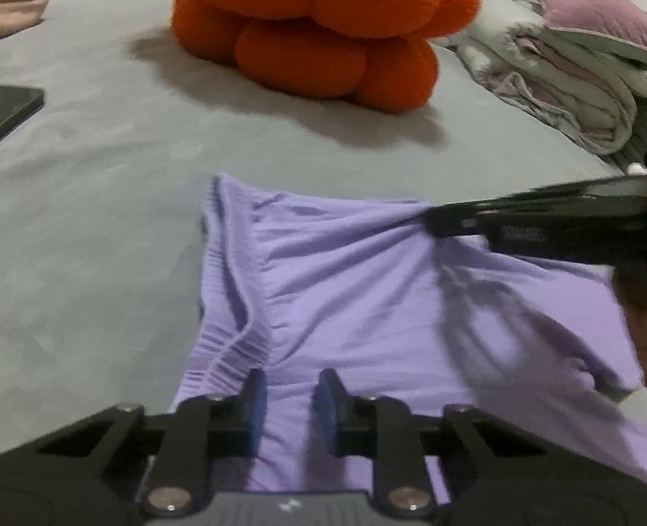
What's the distance to the spot at pixel column 170, row 169 from the camera position? Tell me briefly.
The distance from the camera to the spot at pixel column 170, row 169 is 24 cm.

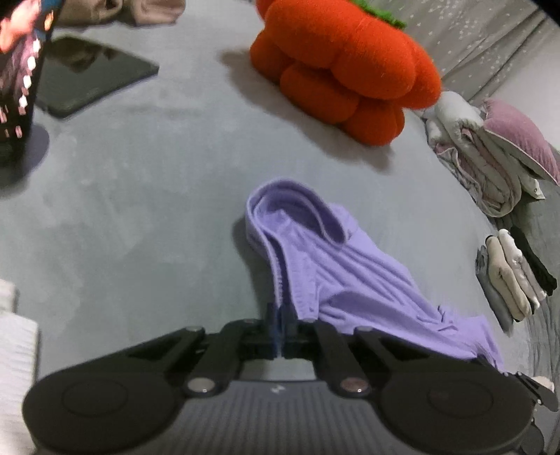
What's the distance to the spot at pixel column 411, row 102 from the camera position? Tell me briefly.
The distance from the camera to the spot at pixel column 411, row 102 is 34 cm.

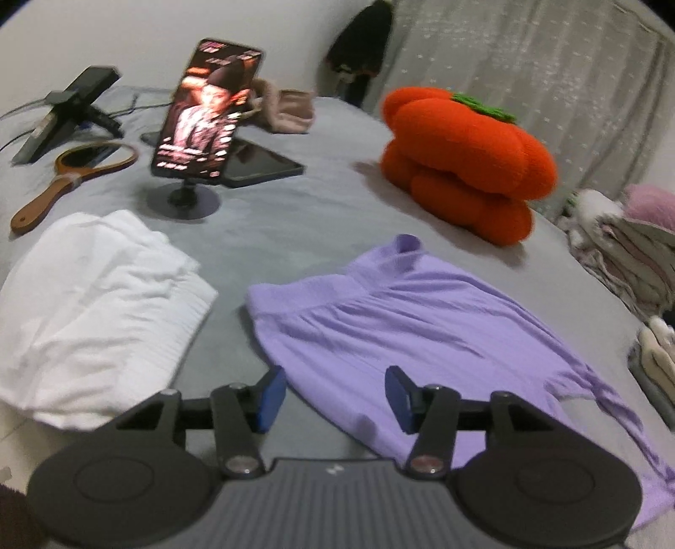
What's the distance to the spot at pixel column 252, row 289 from the camera position? Tell me briefly.
The distance from the camera to the spot at pixel column 252, row 289 is 21 cm.

